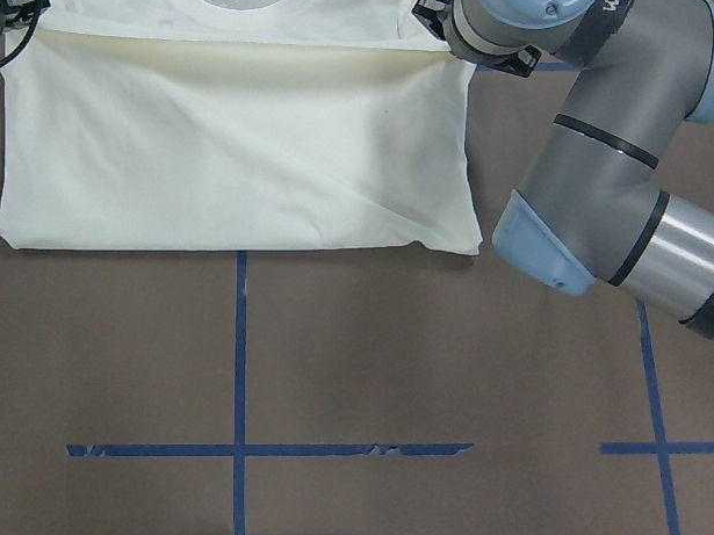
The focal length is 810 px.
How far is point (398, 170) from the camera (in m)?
0.83
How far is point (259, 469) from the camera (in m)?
0.75
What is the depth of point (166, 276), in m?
0.82
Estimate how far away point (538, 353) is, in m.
0.79
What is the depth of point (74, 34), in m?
0.86
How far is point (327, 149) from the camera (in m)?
0.85
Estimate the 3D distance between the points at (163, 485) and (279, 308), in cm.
19.6
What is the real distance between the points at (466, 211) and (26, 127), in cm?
46.0
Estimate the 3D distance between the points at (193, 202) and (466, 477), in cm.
37.0
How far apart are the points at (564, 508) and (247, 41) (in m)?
0.55
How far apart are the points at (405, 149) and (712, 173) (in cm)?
33.0
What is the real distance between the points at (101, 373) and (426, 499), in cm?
32.6
